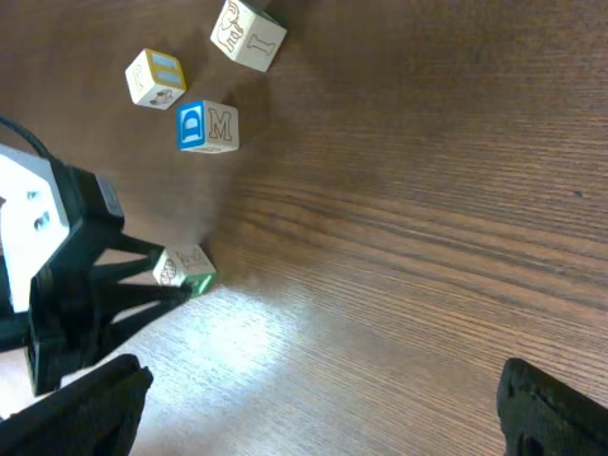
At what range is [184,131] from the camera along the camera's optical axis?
28.7 cm

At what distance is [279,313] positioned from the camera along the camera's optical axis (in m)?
0.282

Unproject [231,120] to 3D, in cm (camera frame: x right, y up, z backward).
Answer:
(-5.1, 7.5, -29.1)

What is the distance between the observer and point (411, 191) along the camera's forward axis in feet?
0.717

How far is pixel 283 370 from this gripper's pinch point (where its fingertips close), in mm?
198

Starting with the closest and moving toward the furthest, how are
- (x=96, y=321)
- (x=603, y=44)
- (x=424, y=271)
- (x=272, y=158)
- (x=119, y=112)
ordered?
(x=603, y=44) → (x=424, y=271) → (x=96, y=321) → (x=272, y=158) → (x=119, y=112)

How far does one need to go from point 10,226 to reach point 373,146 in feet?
0.641

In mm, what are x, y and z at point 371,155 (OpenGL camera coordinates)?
(39, 41, -232)

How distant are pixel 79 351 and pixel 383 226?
0.195 meters

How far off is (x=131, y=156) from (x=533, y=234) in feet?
1.119

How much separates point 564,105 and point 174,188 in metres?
0.282

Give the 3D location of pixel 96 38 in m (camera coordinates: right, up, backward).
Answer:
(-0.207, 0.189, -0.415)

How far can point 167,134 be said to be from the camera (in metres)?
0.350

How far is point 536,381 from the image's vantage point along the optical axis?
79 mm

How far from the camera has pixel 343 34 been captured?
0.239m

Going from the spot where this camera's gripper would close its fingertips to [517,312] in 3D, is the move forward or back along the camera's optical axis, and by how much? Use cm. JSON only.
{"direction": "forward", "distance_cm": 9.4}

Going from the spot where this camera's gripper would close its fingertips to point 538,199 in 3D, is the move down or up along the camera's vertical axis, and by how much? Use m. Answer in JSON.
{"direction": "up", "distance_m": 0.047}

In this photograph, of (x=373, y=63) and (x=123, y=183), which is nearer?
(x=373, y=63)

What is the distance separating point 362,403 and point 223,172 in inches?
7.32

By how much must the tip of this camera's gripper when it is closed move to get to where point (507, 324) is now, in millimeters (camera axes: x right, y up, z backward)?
(94, -12, -97)

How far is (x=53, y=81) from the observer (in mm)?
481

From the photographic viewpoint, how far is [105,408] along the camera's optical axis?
3.16 inches

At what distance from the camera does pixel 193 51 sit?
1.063 ft

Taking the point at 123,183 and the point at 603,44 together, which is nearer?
the point at 603,44

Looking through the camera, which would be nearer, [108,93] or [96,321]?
[96,321]

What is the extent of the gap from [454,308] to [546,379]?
13.3 cm

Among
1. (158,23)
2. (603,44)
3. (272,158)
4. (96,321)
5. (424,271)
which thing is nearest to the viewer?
(603,44)
